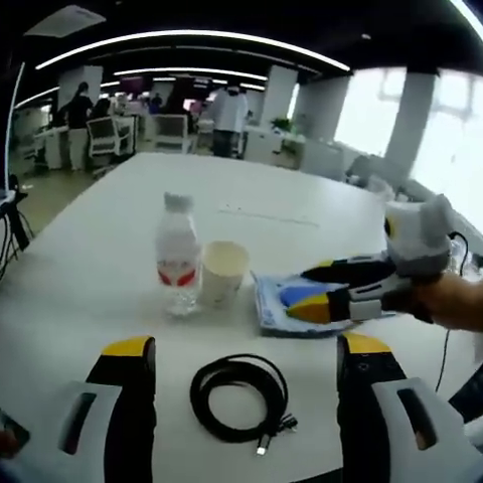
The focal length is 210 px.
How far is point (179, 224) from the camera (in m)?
0.21
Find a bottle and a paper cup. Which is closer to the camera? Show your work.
Bottle: pixel (176, 240), depth ≈ 21.8 cm
Paper cup: pixel (225, 259), depth ≈ 28.9 cm
Comparison: 21.8 < 28.9
Answer: bottle
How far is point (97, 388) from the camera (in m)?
0.05
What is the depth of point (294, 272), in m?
0.41
